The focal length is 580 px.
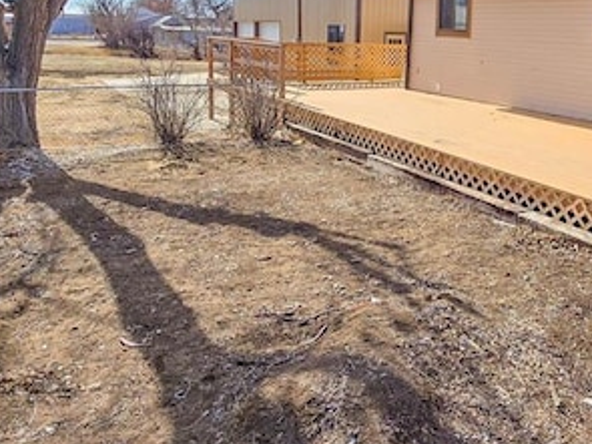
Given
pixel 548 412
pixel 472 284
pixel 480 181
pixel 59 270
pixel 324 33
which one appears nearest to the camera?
pixel 548 412

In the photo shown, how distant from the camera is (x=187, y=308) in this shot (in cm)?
374

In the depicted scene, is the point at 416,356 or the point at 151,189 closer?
the point at 416,356

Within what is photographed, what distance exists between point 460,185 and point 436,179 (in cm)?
36

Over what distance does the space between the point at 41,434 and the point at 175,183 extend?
4.12 m

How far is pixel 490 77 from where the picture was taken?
9.15 meters

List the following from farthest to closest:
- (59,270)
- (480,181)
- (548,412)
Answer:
(480,181)
(59,270)
(548,412)

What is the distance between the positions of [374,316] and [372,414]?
0.87 m

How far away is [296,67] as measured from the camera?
1697cm

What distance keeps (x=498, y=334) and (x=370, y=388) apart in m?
0.89

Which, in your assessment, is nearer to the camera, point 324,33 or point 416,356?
point 416,356

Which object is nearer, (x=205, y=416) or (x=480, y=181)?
(x=205, y=416)

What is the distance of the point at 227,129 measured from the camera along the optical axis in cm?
957

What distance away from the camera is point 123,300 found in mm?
3917

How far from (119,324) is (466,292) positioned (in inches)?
81.4

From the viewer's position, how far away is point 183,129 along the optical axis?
8.12 m

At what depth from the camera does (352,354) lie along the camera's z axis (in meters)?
2.97

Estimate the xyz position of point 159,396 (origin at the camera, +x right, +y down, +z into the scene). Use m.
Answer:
(-0.59, 0.77, 2.92)

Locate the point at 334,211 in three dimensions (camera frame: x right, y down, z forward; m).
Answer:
(0.39, -0.12, 5.54)

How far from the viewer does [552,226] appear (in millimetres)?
4510

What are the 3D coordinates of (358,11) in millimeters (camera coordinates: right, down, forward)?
(2227, -7450, 19606)

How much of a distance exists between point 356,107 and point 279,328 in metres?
6.52

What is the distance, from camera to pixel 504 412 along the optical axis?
8.35 ft
